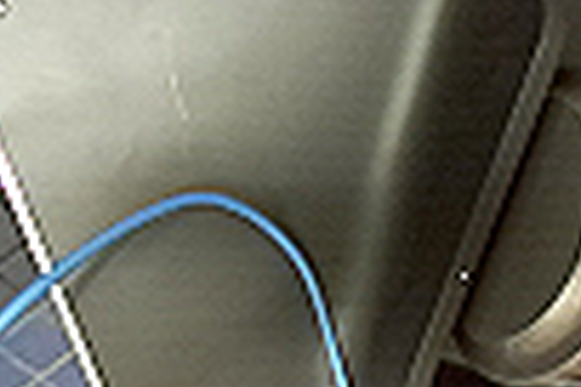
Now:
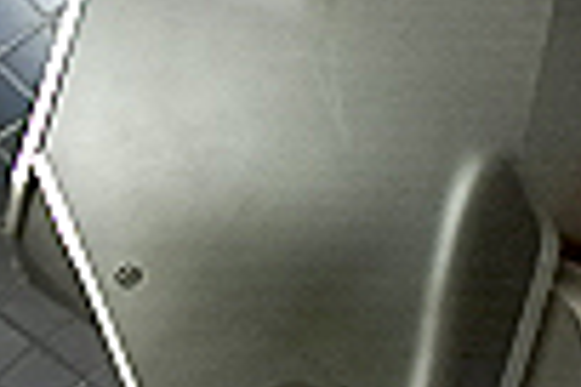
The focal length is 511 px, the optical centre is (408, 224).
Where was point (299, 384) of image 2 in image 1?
[221, 186]
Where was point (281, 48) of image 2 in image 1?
out of view
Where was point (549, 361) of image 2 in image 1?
[538, 180]
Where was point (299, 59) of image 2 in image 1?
out of view
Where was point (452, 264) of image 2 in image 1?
[429, 64]
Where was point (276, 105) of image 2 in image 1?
out of view
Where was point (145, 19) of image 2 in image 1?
out of view
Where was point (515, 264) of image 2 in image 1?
[506, 58]
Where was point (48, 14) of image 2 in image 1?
out of view
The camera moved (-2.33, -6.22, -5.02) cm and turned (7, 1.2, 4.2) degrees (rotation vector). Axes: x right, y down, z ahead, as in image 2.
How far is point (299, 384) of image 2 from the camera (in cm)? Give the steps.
Match in image 1: (221, 186)
Lens distortion: small
With the camera's turn undone = (221, 186) rotated by (-7, -1.2, -4.2) degrees = (209, 263)
Disparity in y = 263 − 384 = -121 px
Pixels from centre = 263 − 224 = 39 px
Depth = (focal length × move down − pixels from centre × move ahead) ÷ disparity = (511 × (-6.22) − 39 × (-5.02)) ÷ (-121) = (-3178.42 − (-195.78)) ÷ (-121) = -2982.64 ÷ (-121) = 24.6 cm
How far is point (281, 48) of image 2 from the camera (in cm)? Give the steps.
Match in image 1: out of view, so can't triangulate
Depth by eye ≈ 23.9 cm
